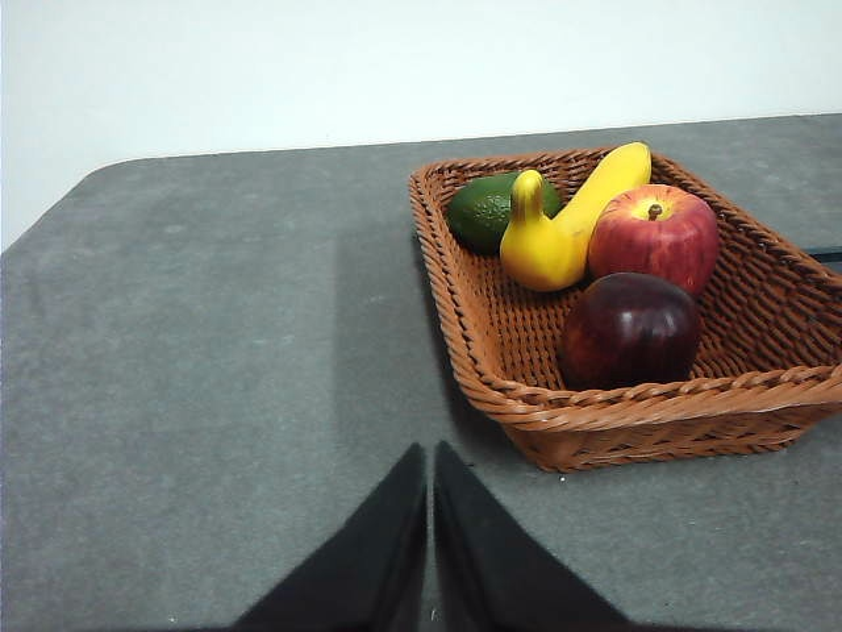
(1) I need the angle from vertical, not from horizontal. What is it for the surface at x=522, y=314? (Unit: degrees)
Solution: approx. 89 degrees
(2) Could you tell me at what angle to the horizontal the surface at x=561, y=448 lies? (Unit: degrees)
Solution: approx. 69 degrees
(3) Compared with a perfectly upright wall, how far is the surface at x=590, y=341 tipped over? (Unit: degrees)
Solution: approx. 12 degrees
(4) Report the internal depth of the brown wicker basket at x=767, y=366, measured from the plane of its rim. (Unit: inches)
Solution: approx. 2 inches
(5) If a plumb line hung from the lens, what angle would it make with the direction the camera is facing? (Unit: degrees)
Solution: approx. 57 degrees
